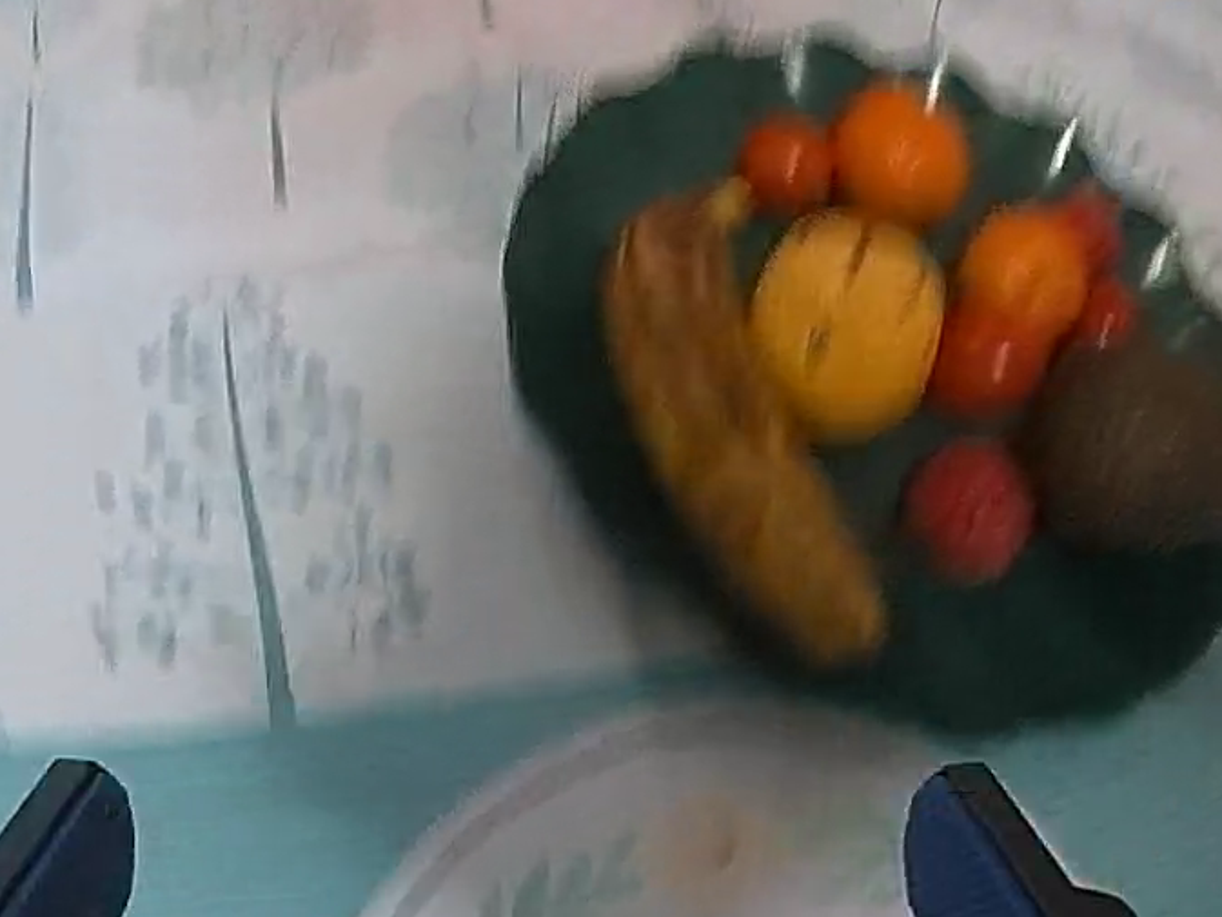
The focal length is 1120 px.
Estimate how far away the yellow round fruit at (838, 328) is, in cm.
28.1
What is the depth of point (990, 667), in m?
0.262
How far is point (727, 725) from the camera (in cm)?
26.3
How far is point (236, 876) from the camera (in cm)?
23.7
